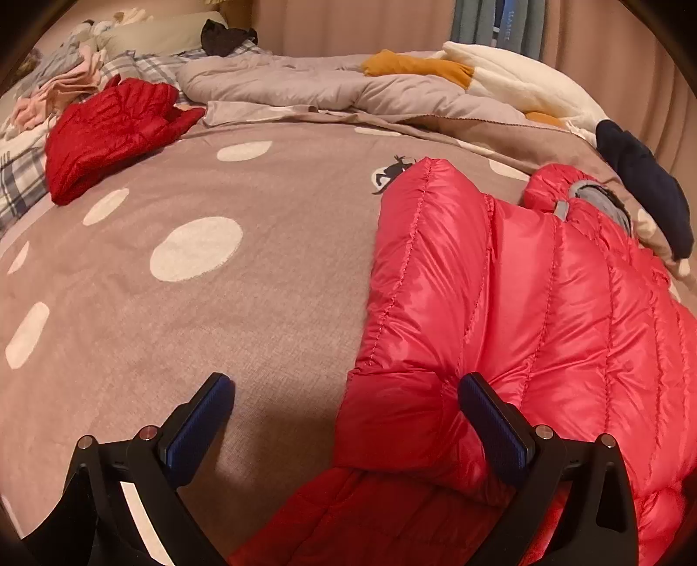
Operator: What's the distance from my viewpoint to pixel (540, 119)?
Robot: 0.343 m
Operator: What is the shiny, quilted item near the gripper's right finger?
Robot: It is a puffy padded jacket.
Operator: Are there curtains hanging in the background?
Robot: Yes, there are curtains hanging behind the bed.
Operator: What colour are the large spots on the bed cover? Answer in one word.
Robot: Cream
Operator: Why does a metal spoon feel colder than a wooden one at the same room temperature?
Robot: Metal conducts heat away from your hand faster than wood does.
